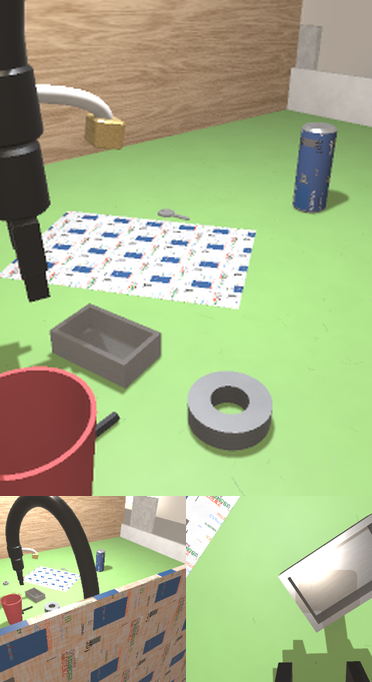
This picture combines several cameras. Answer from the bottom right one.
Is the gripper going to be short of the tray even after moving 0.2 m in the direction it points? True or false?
false
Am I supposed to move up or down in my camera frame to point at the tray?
up
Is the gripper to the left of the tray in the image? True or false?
true
